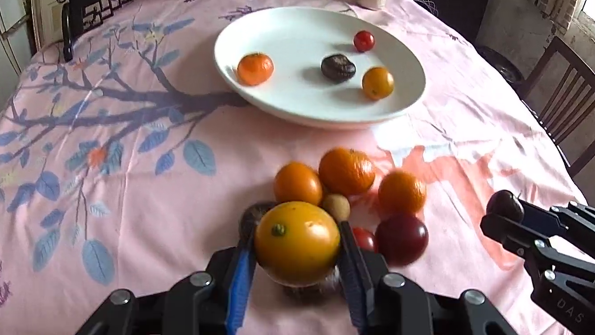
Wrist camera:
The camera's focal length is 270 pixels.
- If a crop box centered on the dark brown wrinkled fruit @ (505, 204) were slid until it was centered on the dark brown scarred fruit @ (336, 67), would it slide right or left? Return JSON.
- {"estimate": "left"}
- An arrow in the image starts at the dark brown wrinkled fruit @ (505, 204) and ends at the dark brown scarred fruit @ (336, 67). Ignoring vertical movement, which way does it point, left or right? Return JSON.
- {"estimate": "left"}
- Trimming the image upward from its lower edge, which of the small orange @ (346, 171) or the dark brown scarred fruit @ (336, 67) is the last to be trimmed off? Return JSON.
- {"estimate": "the dark brown scarred fruit"}
